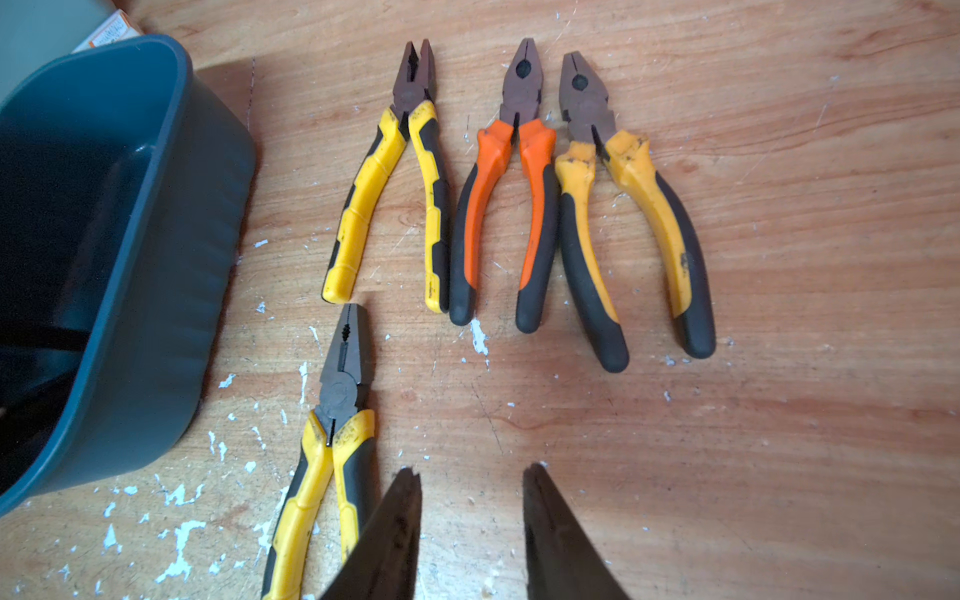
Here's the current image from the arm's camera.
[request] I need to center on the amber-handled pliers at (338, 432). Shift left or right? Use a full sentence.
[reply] To reach the amber-handled pliers at (338, 432), the hand has to go left.
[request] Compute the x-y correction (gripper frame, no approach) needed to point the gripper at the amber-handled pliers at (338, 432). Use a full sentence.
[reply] Aligning the claw with the amber-handled pliers at (338, 432) in the gripper frame takes 65 mm left and 40 mm down.
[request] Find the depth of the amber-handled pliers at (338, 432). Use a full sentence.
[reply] In this image, the depth of the amber-handled pliers at (338, 432) is roughly 162 mm.
